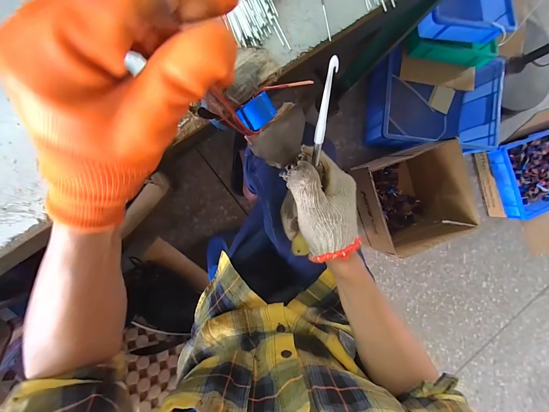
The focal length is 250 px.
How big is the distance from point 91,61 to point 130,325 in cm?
78.7

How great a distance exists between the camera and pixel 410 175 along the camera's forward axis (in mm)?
1052

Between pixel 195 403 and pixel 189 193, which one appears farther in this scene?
pixel 189 193

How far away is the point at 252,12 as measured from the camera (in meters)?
0.262

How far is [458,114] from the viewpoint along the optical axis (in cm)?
109.7

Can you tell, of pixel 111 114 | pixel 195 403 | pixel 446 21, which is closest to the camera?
pixel 111 114

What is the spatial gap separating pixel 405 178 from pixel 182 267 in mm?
930

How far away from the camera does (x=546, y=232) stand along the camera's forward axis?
1019mm

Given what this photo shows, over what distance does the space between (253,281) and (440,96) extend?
1.165 meters

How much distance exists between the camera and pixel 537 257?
1.152m

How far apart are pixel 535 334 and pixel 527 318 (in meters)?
0.097

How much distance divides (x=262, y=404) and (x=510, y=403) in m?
1.595

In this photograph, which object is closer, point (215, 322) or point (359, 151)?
point (215, 322)

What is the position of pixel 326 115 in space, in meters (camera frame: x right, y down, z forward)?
(0.045, -0.079, 0.221)

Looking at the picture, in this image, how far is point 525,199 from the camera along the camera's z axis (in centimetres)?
97.0

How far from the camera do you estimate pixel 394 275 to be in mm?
1077

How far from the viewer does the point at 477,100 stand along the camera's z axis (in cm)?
101.8

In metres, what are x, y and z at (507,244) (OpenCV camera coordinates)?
(1.059, 0.176, 1.138)

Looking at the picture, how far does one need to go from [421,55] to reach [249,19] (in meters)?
0.862

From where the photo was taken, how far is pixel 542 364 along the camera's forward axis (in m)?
1.188

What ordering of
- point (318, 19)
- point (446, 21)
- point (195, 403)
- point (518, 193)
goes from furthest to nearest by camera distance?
1. point (518, 193)
2. point (446, 21)
3. point (318, 19)
4. point (195, 403)

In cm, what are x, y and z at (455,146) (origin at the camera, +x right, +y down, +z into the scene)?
(56.6, -18.6, 78.3)

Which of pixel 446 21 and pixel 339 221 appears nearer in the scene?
pixel 339 221
